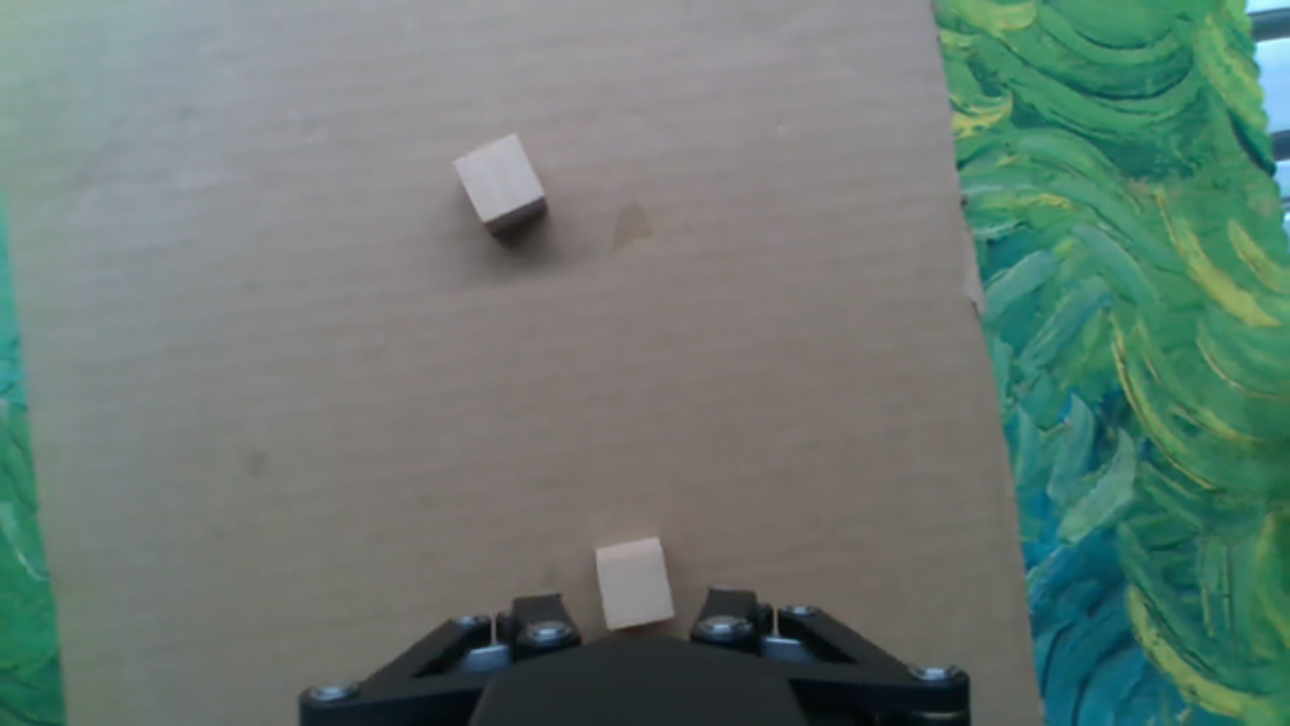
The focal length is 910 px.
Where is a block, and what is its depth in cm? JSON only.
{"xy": [633, 585], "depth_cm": 25.8}
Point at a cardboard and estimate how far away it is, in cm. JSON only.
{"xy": [373, 406], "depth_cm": 27.4}
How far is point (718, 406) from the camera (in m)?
0.28
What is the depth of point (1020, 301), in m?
0.29
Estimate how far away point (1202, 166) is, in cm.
29.6
